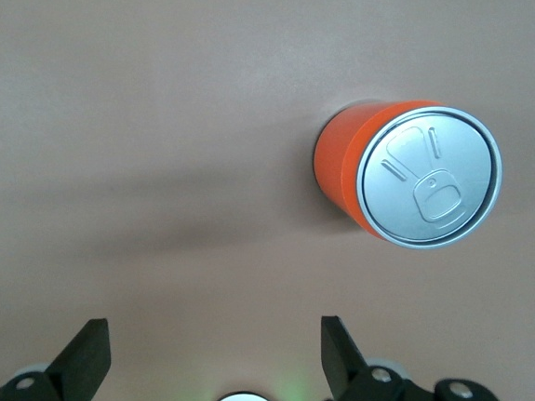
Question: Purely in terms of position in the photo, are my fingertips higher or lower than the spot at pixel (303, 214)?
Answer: lower

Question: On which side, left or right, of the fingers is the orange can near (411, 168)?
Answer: right

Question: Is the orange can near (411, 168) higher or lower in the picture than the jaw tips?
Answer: higher

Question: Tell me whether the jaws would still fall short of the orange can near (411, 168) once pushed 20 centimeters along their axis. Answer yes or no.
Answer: yes

